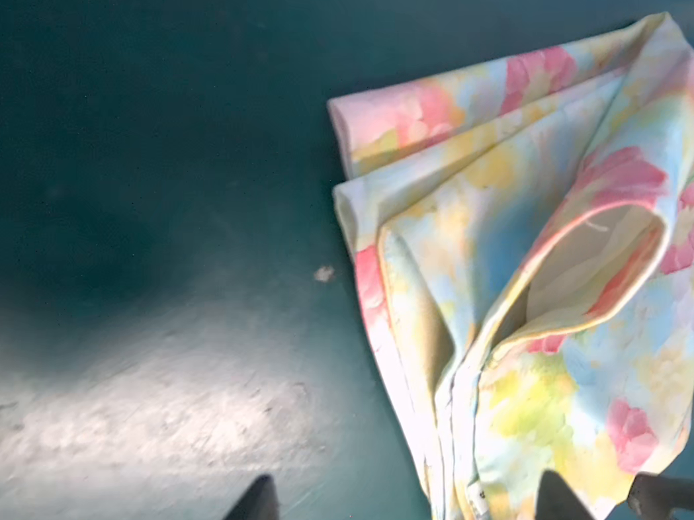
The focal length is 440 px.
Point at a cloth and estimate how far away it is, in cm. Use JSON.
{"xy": [519, 200], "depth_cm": 17.6}
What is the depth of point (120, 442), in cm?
12.3
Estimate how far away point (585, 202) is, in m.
0.15
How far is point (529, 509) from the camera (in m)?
0.19
